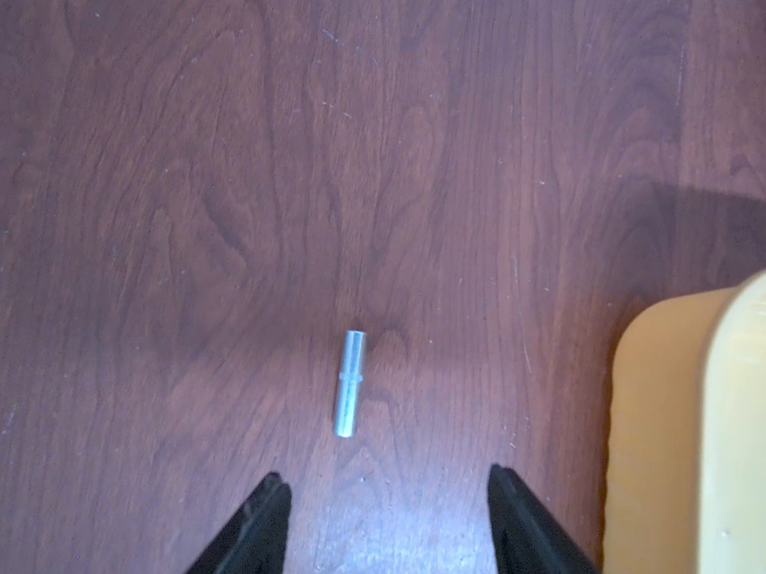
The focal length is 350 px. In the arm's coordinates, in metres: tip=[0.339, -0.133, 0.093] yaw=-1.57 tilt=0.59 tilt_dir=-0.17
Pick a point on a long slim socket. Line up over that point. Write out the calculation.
Long slim socket: pixel (353, 356)
Going straight down, the gripper lands at: (376, 403)
Error right in the image ≈ -0.012 m
Error up in the image ≈ 0.022 m
Image right, in the arm's axes = (cos(yaw), sin(yaw)) = (cos(-1.57), sin(-1.57)) = (0.001, -1.000)
Image up, in the arm's axes = (-sin(yaw), cos(yaw)) = (1.000, 0.001)
Move = error right × image right + error up × image up = -0.012 × (0.001, -1.000) + 0.022 × (1.000, 0.001) = (0.022, 0.012) m
Target = tip + move = (0.339, -0.133) + (0.022, 0.012) = (0.361, -0.121) m
Length of the move = √(0.022² + 0.012²) = 0.025 m
Lined up before the move (within 0.02 m)? 0.025 ≥ 0.02, so no
